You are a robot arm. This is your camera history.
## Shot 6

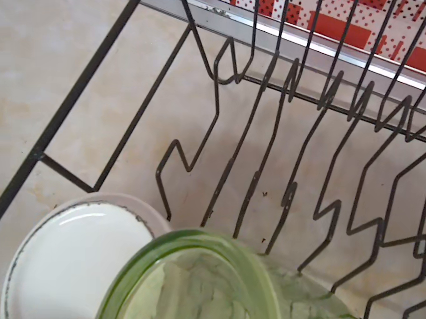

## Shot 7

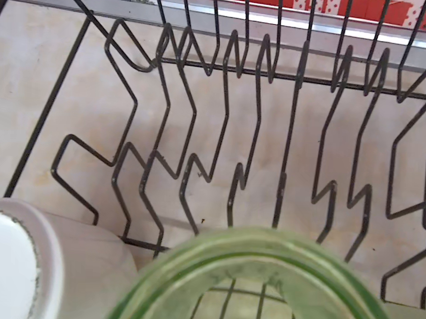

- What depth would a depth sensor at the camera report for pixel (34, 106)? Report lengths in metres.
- 0.314 m.
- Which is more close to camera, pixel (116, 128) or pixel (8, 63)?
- Pixel (116, 128).
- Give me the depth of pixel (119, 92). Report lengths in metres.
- 0.306 m.
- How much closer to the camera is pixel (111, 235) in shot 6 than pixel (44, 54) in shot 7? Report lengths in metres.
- 0.186 m.
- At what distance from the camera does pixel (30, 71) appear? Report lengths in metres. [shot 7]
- 0.330 m.
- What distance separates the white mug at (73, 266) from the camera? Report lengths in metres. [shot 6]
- 0.146 m.
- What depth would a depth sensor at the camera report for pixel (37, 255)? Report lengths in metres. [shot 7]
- 0.142 m.
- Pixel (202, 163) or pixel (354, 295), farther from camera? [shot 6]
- Pixel (202, 163).
